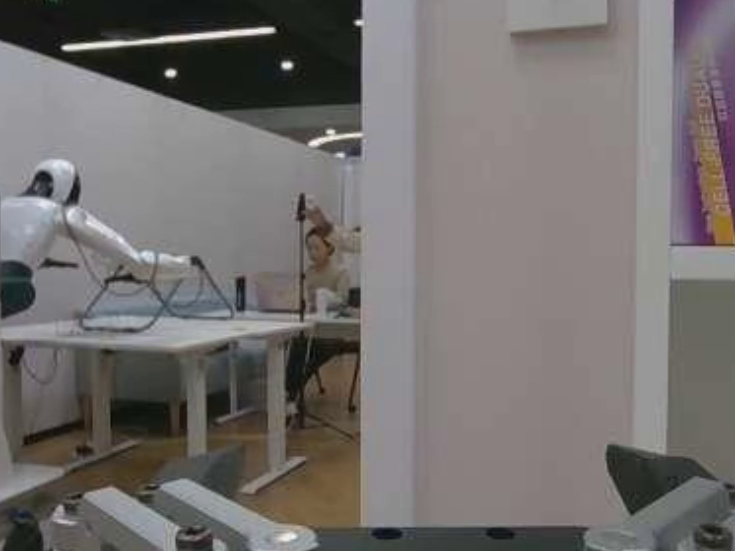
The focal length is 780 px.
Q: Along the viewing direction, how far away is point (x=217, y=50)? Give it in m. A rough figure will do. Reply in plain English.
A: 6.9m, roughly.
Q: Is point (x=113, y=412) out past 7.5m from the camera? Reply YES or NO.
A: NO
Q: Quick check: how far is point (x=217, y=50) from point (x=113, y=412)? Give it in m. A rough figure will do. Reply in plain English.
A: Best guess: 3.6m.
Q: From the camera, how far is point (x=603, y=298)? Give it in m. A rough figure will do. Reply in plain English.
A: 0.7m from the camera.
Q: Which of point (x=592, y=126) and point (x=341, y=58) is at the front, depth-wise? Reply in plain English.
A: Closer: point (x=592, y=126)
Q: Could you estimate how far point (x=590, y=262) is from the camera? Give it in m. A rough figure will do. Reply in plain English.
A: It's roughly 0.7m from the lens.
